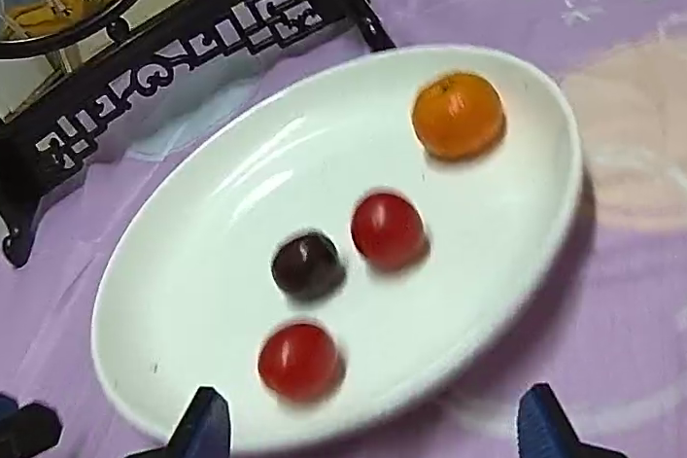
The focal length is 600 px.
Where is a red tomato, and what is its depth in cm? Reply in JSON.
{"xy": [389, 229], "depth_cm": 25.3}
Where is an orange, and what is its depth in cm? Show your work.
Location: (458, 116)
Opposite edges: (415, 133), (502, 101)
Size in pixels = sqrt((502 - 415)**2 + (133 - 101)**2) = 93 px
Actual size ~ 4.6 cm
Depth = focal length * actual size / size in pixels = 600 * 4.6 / 93 = 29.7 cm
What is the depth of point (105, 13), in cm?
43.0
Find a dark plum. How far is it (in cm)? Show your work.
Location: (307, 264)
Opposite edges: (292, 238), (322, 297)
Size in pixels = sqrt((322 - 292)**2 + (297 - 238)**2) = 66 px
Actual size ~ 2.9 cm
Depth = focal length * actual size / size in pixels = 600 * 2.9 / 66 = 26.4 cm
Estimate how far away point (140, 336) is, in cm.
29.1
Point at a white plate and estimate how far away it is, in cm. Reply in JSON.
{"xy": [210, 235], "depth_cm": 34.7}
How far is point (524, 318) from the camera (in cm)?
22.7
